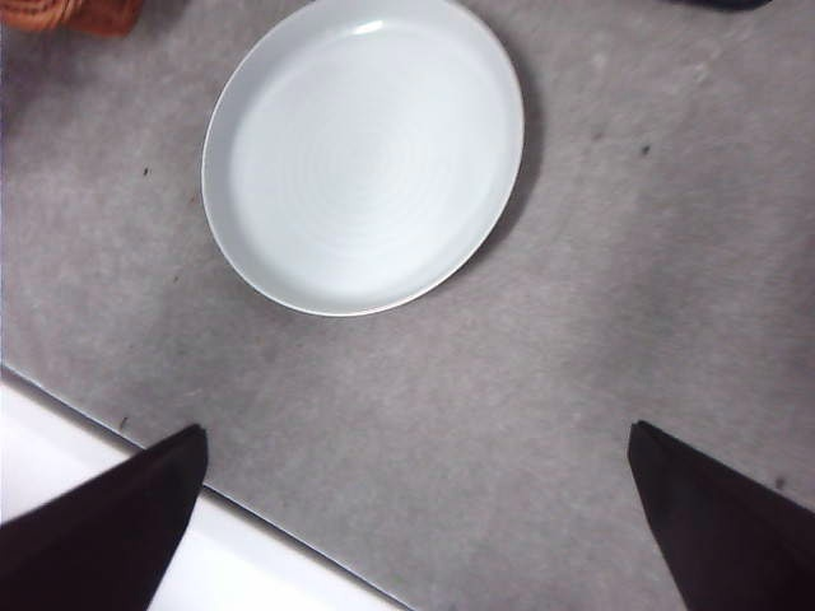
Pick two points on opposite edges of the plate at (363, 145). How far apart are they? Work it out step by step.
Actual size ≈ 18.3 cm
Edge pixels: (203, 157), (520, 157)
Size in pixels = 520 − 203 = 317 px
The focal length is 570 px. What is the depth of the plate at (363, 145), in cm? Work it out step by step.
Depth = focal length × actual size / size in pixels = 570 × 18.3 / 317 = 32.9 cm
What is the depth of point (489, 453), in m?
0.28
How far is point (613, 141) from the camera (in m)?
0.29
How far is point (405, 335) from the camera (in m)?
0.31
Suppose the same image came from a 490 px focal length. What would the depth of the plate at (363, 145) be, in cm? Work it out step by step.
Depth = focal length × actual size / size in pixels = 490 × 18.3 / 317 = 28.3 cm
